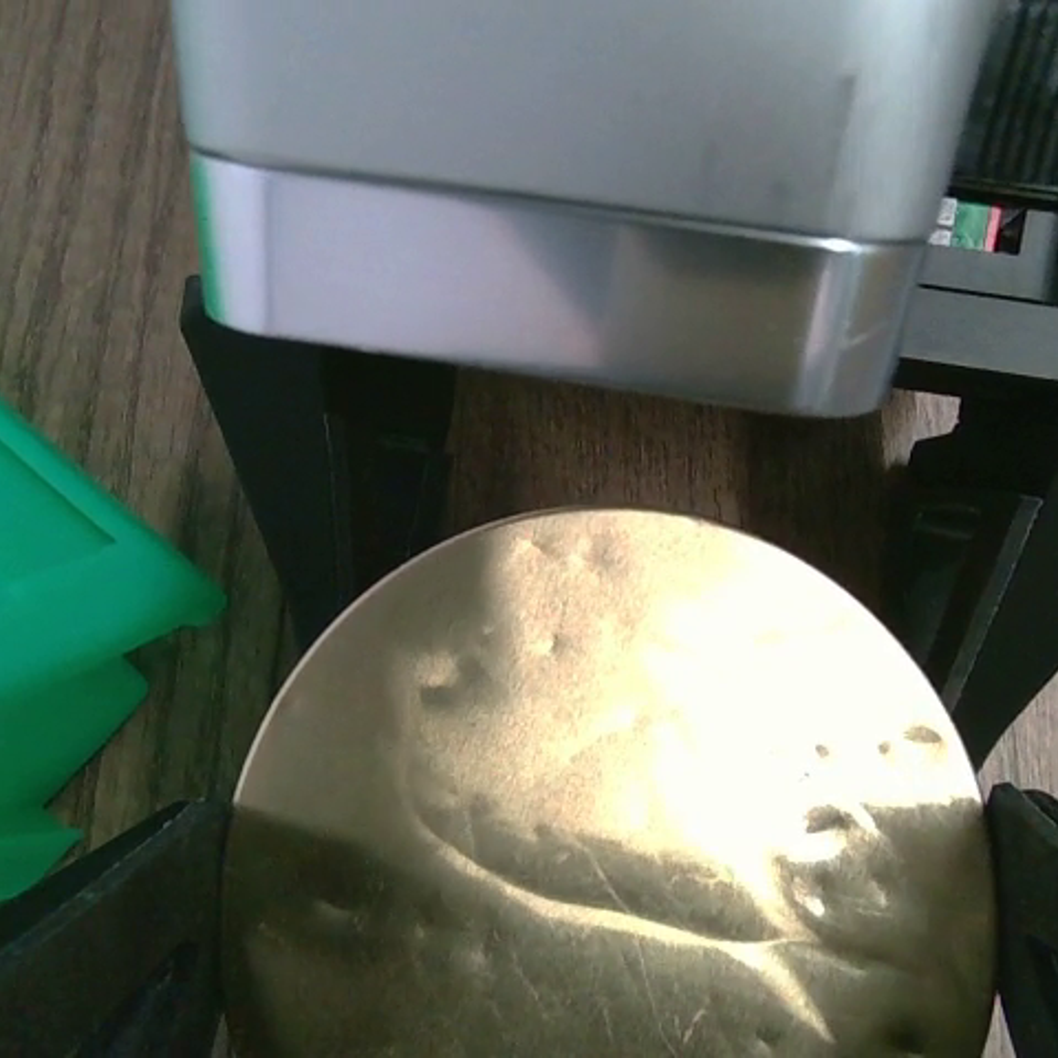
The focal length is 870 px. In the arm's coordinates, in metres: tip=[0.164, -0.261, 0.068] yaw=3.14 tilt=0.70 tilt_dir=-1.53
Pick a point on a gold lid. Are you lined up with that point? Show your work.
Gold lid: pixel (607, 787)
Spot straight below the gripper: (609, 851)
Offset right in the image ~ 0.000 m
Offset up in the image ~ 0.007 m
Image right, in the arm's axes = (cos(yaw), sin(yaw)) = (cos(3.14), sin(3.14)) = (-1.000, 0.002)
Image up, in the arm's axes = (-sin(yaw), cos(yaw)) = (-0.002, -1.000)
Move = offset right * image right + offset up * image up = 0.000 * (-1.000, 0.002) + 0.007 * (-0.002, -1.000) = (0.000, -0.007) m
Target = tip + move = (0.164, -0.261) + (0.000, -0.007) = (0.164, -0.268) m
Distance to move = sqrt(0.000**2 + (-0.007)**2) = 0.007 m
Lined up (within 0.02 m)? 0.007 < 0.02, so yes
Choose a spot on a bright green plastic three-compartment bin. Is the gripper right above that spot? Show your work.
Bright green plastic three-compartment bin: pixel (29, 583)
Spot straight below the gripper: (609, 851)
Offset right in the image ~ -0.083 m
Offset up in the image ~ 0.035 m
Image right, in the arm's axes = (cos(yaw), sin(yaw)) = (cos(3.14), sin(3.14)) = (-1.000, 0.002)
Image up, in the arm's axes = (-sin(yaw), cos(yaw)) = (-0.002, -1.000)
Move = offset right * image right + offset up * image up = -0.083 * (-1.000, 0.002) + 0.035 * (-0.002, -1.000) = (0.083, -0.035) m
Target = tip + move = (0.164, -0.261) + (0.083, -0.035) = (0.247, -0.296) m
Distance to move = sqrt(0.083**2 + (-0.035)**2) = 0.090 m
Lined up (within 0.02 m)? 0.090 >= 0.02, so no
